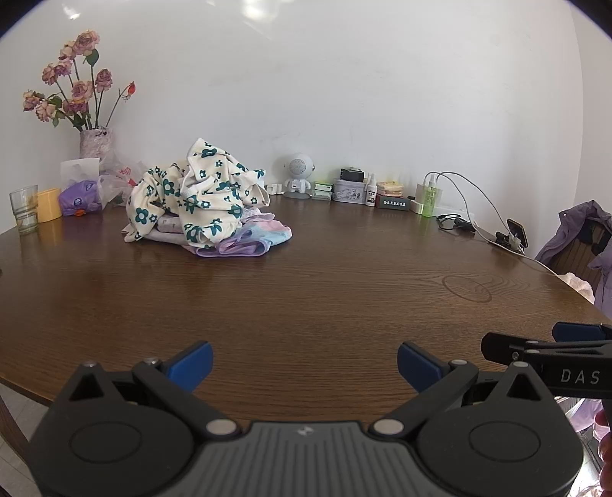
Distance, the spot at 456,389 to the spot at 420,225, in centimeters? Approximately 64 centimeters
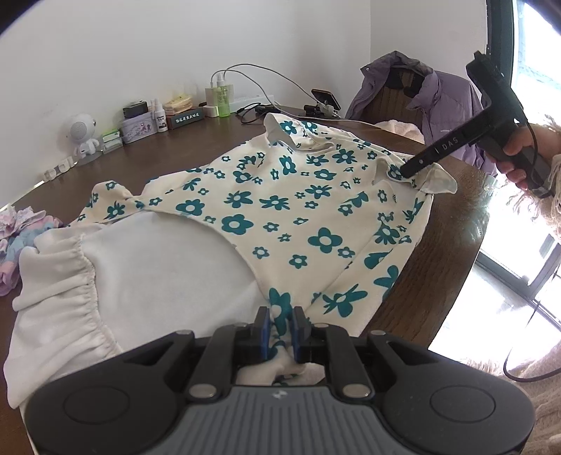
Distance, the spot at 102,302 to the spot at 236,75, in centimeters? Approximately 80 centimeters
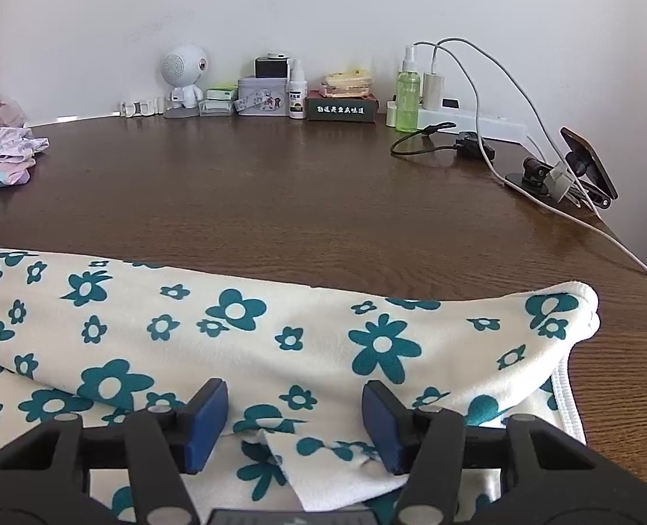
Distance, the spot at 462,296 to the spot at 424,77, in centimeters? Approximately 44 centimeters
